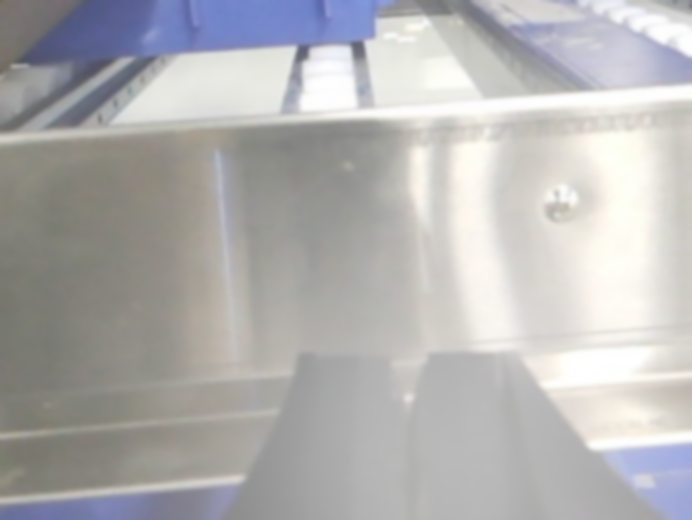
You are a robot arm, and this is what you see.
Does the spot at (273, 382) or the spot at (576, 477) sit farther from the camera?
spot at (273, 382)
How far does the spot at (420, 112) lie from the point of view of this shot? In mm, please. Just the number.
206
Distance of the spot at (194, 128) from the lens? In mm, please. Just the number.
206
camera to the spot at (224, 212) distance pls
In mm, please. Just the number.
213
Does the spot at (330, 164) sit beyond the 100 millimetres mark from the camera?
yep
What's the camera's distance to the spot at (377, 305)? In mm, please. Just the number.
222
